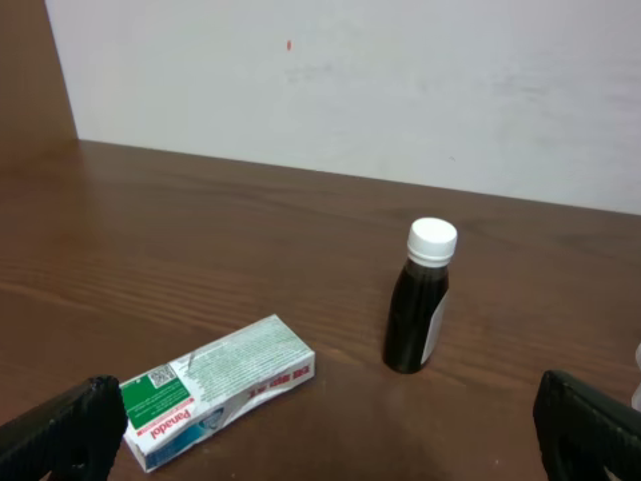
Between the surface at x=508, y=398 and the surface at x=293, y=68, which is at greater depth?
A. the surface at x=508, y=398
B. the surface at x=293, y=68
B
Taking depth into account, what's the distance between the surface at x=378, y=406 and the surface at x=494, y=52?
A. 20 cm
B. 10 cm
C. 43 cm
C
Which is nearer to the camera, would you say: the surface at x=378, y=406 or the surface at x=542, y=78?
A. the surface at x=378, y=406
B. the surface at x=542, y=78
A
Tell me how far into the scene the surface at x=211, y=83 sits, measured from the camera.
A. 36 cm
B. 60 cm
B
